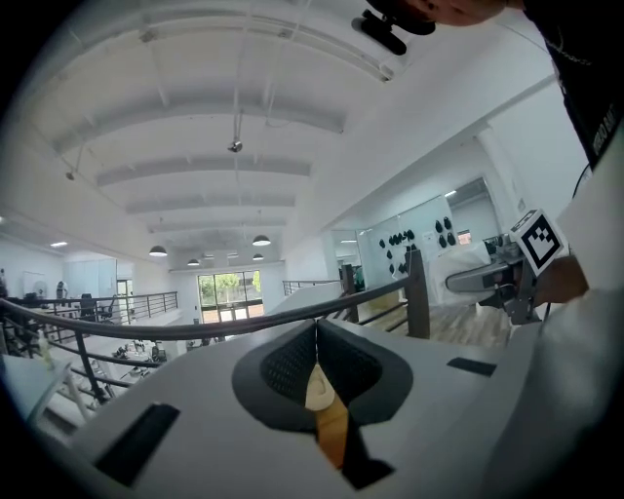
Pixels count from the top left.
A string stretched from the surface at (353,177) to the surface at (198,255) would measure 5.99 m.
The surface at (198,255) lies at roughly 4.85 m from the camera.
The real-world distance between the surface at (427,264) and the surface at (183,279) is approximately 7.82 m.
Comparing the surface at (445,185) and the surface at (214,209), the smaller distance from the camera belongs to the surface at (445,185).
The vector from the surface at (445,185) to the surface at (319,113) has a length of 2.05 m.
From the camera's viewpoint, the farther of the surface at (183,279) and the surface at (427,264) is the surface at (183,279).
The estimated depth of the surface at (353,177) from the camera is 1.73 m.
